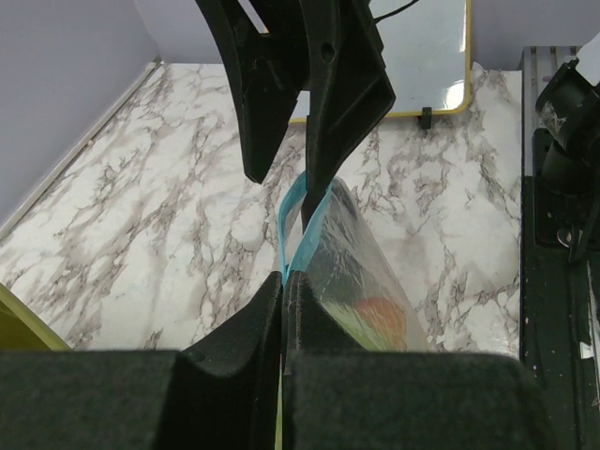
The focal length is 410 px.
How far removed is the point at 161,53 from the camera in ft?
3.043

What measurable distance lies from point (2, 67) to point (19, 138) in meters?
0.105

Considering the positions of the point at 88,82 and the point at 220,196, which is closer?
the point at 220,196

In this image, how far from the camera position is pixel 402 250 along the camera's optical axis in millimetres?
481

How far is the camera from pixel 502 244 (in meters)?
0.464

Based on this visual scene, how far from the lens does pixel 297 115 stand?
2.112ft

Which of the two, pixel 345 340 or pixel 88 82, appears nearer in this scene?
pixel 345 340

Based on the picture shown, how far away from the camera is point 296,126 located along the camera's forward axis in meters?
0.663

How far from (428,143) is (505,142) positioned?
0.342 ft

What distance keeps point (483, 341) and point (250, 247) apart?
0.289m

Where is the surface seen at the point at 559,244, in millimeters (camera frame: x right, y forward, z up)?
(289, 443, -21)

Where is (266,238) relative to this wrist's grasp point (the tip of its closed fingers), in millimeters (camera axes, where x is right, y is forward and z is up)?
(-38, 380, 3)

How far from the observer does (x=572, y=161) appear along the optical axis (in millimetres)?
441

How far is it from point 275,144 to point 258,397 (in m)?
0.233

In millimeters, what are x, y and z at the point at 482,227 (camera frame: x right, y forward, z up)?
(219, 482, -3)

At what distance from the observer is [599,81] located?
14.73 inches

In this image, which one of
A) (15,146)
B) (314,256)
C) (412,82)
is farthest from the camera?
(15,146)

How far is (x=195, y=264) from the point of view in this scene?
1.711ft

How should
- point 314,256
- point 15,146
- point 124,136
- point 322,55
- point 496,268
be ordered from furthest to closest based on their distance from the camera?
point 124,136
point 15,146
point 496,268
point 322,55
point 314,256

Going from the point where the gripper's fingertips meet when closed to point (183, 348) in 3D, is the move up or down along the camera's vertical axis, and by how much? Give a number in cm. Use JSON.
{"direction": "down", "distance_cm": 11.7}

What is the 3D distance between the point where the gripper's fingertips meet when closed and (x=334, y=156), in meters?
0.114

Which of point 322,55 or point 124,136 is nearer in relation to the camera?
point 322,55

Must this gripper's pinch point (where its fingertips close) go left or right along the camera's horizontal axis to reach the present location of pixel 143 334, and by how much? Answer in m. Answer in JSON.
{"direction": "left", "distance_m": 0.176}

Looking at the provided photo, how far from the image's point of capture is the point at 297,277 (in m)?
0.137

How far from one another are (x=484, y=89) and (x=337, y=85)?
51.7cm

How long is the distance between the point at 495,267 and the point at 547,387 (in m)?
0.131

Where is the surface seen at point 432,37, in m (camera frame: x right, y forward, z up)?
(0.191, 0.581, 0.269)
